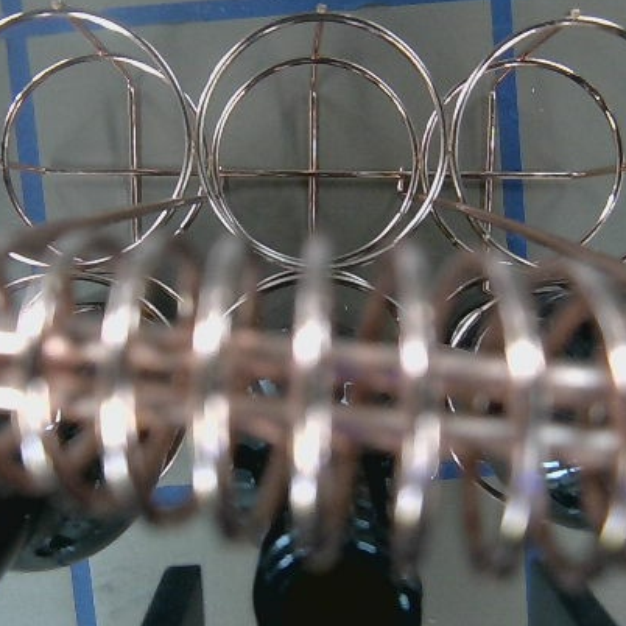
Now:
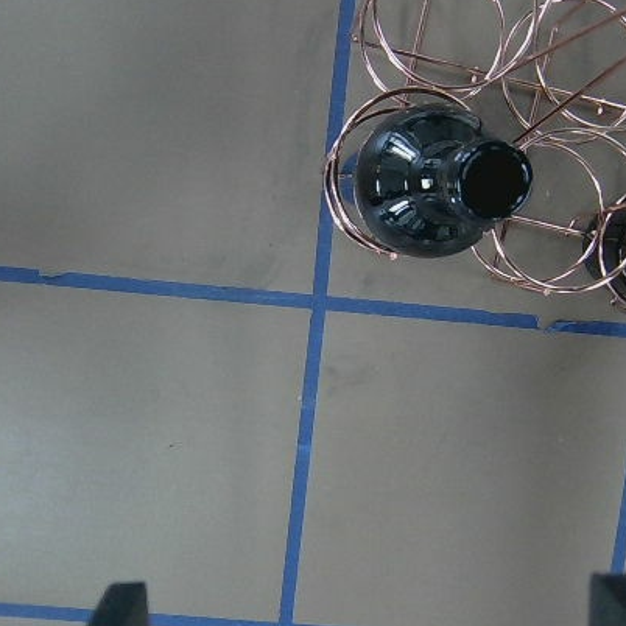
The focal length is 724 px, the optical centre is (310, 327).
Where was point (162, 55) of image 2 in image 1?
out of view
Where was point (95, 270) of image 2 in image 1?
out of view
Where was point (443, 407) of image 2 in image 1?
hidden
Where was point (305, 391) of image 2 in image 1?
[82, 619]
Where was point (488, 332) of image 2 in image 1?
hidden
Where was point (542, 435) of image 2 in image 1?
hidden
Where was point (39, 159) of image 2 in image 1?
out of view
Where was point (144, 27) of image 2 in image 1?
out of view
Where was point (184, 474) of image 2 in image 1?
out of view
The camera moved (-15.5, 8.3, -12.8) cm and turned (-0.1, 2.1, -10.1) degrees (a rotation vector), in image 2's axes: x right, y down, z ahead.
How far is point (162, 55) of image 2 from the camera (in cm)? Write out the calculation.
In image 1: out of view, so can't triangulate
Depth ≈ 47.2 cm
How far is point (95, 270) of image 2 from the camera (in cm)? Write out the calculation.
In image 1: out of view, so can't triangulate
Depth ≈ 48.7 cm
